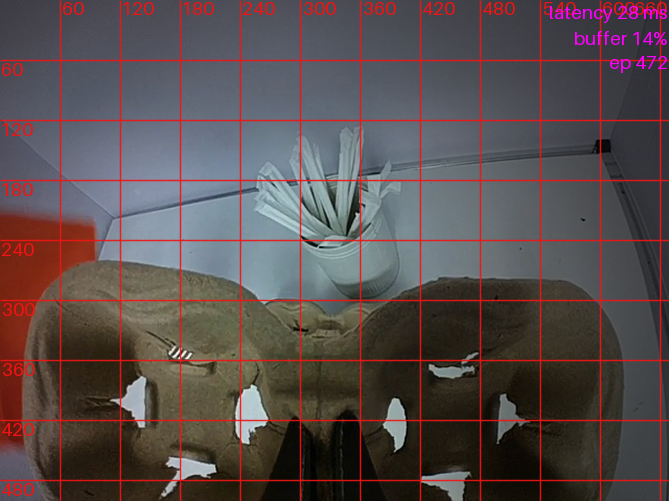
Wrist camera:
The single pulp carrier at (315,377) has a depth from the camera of 8.9 centimetres.
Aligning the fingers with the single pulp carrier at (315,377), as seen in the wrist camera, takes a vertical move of 1.9 centimetres up.
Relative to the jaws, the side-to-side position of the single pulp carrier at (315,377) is 0.2 centimetres left.
